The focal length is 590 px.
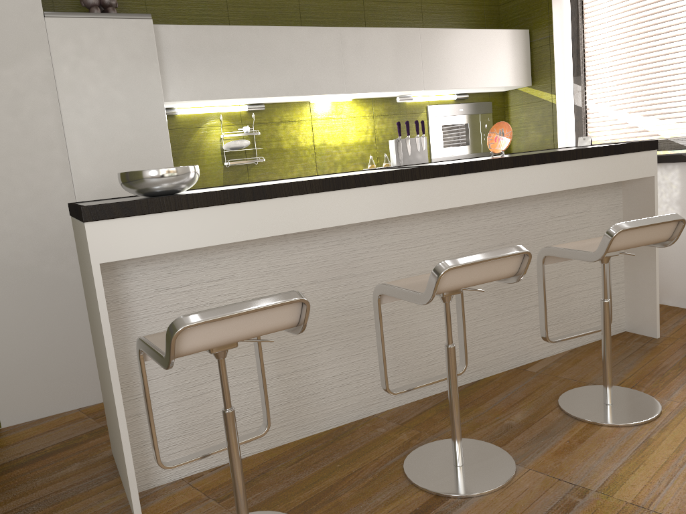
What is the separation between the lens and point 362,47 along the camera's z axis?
4016mm

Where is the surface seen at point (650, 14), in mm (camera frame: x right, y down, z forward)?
(2083, -1643, 4020)

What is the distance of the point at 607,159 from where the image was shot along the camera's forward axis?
3.09 m

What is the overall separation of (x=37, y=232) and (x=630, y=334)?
11.1ft

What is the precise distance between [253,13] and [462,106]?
6.05 feet

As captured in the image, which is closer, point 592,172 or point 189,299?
point 189,299

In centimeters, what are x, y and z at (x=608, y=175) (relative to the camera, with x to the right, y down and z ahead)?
(139, -43, 311)

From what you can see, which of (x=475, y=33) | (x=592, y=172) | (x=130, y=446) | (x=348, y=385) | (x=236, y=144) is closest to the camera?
(x=130, y=446)

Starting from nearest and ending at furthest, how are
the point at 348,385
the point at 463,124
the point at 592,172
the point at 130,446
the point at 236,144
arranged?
the point at 130,446 → the point at 348,385 → the point at 592,172 → the point at 236,144 → the point at 463,124

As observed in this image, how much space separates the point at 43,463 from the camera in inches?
104

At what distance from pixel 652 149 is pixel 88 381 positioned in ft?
11.0

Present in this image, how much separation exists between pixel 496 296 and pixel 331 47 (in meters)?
1.98

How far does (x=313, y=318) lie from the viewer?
2.61m

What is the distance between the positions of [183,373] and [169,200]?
0.72 metres

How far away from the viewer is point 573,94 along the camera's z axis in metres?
4.63

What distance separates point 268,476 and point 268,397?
13.2 inches

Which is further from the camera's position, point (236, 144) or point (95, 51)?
point (236, 144)

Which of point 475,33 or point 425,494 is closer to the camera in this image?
point 425,494

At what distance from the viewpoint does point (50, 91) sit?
3050mm

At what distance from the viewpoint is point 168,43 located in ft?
11.2

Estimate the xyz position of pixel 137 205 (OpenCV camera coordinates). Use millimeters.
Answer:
(-696, -174, 2015)

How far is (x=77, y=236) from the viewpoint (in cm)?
236

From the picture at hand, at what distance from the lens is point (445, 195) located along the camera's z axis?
2.63 meters
